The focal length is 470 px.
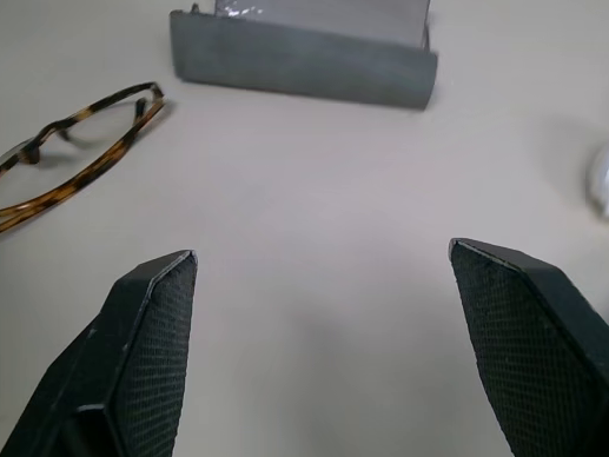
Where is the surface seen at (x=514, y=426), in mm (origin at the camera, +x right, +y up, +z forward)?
(34, -32, 76)

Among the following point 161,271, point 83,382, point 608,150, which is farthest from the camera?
point 608,150

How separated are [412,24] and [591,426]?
0.314 meters

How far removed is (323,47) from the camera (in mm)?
280

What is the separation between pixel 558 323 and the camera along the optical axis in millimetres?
66

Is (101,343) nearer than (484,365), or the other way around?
(101,343)

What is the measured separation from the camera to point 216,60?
0.287m

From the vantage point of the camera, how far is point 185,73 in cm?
29.3

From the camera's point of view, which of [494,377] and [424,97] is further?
[424,97]

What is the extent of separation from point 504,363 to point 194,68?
266 millimetres

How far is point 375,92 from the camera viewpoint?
0.917 feet

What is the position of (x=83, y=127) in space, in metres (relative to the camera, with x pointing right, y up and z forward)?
(-0.126, 0.058, 0.259)

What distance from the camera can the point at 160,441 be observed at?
0.071 meters

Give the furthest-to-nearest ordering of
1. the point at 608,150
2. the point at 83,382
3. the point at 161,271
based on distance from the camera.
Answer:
the point at 608,150
the point at 161,271
the point at 83,382

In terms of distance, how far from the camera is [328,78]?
0.946ft

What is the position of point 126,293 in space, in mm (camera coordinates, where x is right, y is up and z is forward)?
(-28, -10, 72)

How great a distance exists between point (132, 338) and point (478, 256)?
6.4 centimetres

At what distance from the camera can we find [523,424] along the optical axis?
0.240ft

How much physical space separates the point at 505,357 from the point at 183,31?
10.86 inches

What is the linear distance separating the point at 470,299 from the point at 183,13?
264mm

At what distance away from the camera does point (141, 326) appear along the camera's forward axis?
0.219 ft

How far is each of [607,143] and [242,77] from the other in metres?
0.206

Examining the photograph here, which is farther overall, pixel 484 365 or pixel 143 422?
pixel 484 365
